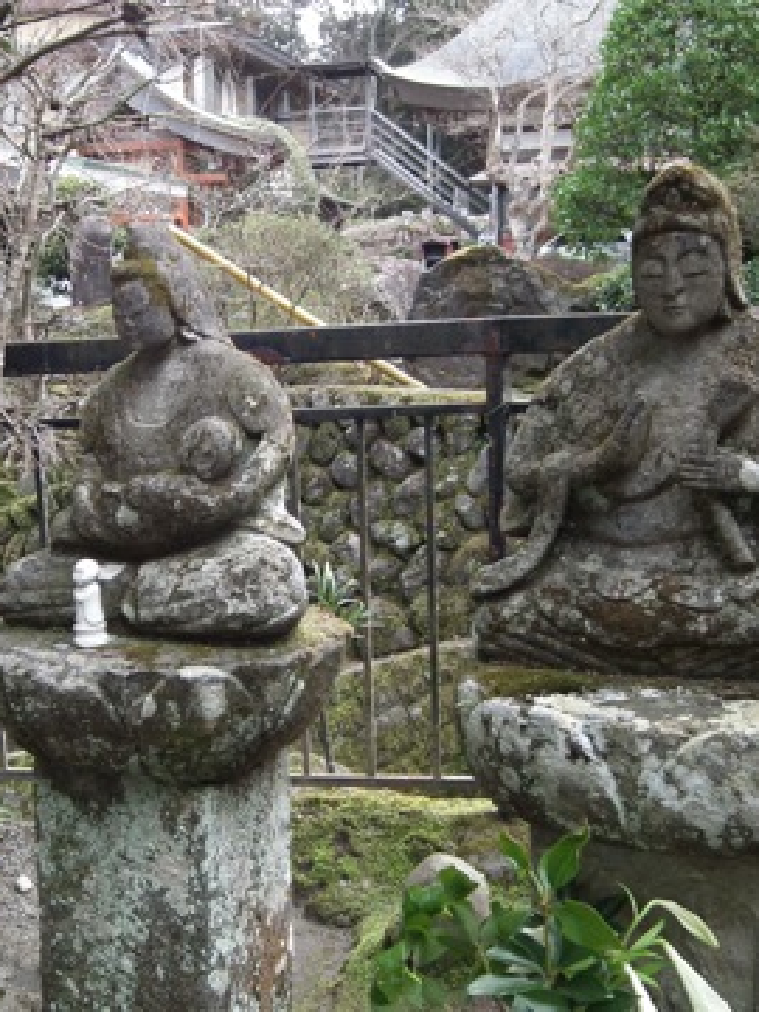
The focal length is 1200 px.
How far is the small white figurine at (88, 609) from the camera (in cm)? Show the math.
Edge pixels: (89, 558), (91, 648)
Real size ≈ 19.6 cm
Apparent size = √((91 − 89)² + (648 − 558)²) = 90 px
Distance from the camera = focal length × real size ÷ apparent size = 1200 × 19.6 ÷ 90 = 261.3 cm
